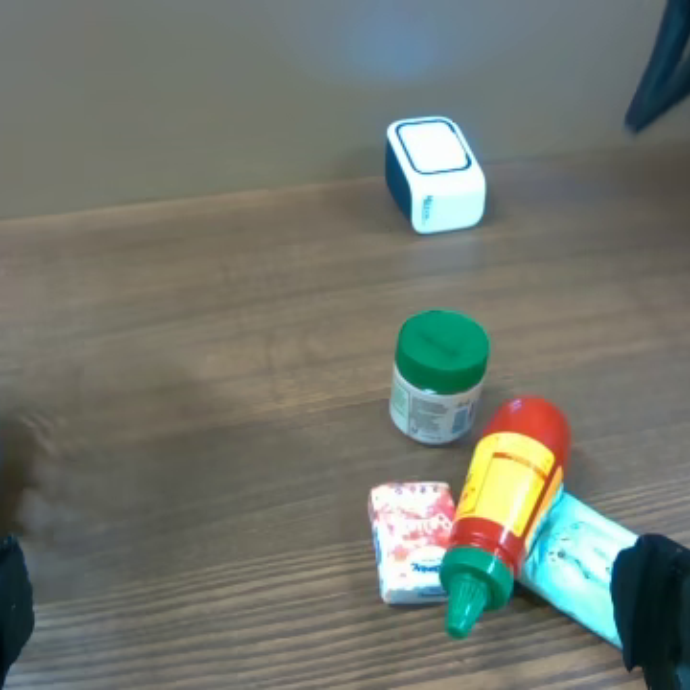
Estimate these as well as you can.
### What's the straight-line gap from fingertip to the green-lidded jar at (441, 351)?
~353 millimeters

### What's the straight-line gap from fingertip to the small pink box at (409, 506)?
~328 millimeters

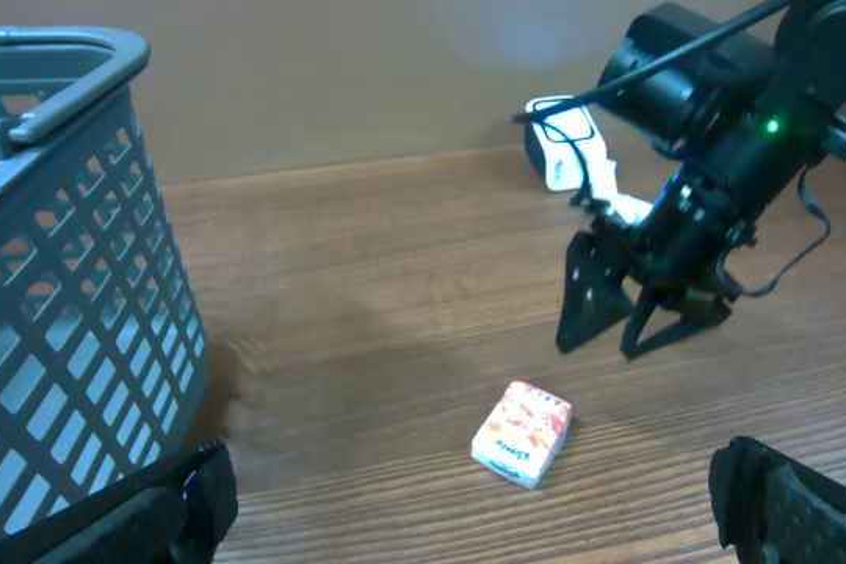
### What's the straight-line gap from fingertip to the basket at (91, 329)?
~280 millimeters

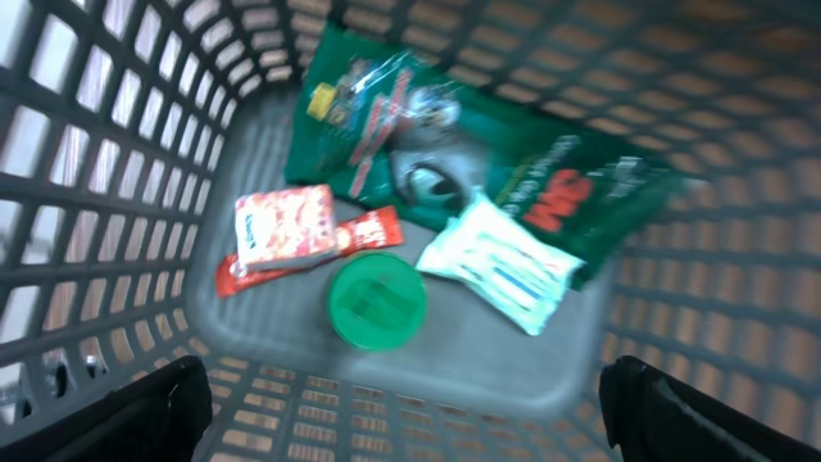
### What's the straight-line gap from fingertip to the bag at (408, 140)?
~229 millimeters

